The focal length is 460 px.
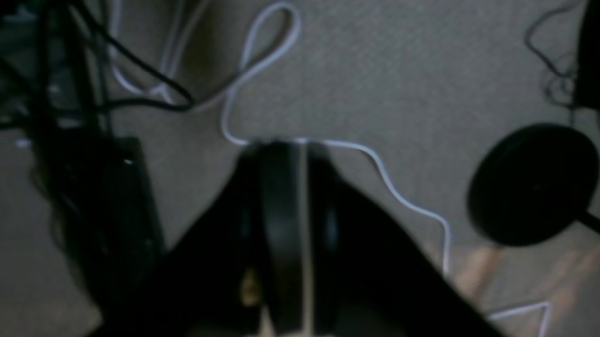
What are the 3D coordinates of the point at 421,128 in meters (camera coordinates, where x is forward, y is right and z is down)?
(0.238, 0.063, -0.020)

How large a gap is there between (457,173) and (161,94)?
0.521 feet

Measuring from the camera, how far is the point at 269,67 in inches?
8.29

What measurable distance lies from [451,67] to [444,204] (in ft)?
0.25

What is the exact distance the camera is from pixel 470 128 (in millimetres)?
244

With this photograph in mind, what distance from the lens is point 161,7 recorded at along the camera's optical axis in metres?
0.19

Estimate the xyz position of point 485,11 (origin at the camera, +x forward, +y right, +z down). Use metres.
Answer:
(0.222, 0.087, -0.073)

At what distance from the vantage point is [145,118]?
204 mm

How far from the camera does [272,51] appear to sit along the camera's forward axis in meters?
0.21

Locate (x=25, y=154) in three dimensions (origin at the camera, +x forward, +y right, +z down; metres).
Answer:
(0.194, -0.116, -0.005)

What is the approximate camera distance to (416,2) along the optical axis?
21.4cm

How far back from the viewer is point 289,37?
208 mm

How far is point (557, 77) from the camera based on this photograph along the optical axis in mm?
244

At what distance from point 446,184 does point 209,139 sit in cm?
13.1

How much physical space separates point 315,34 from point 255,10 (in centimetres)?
2.8

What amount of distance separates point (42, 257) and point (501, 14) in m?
0.24

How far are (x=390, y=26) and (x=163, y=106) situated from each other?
0.11 m

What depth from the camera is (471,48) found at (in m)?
0.23
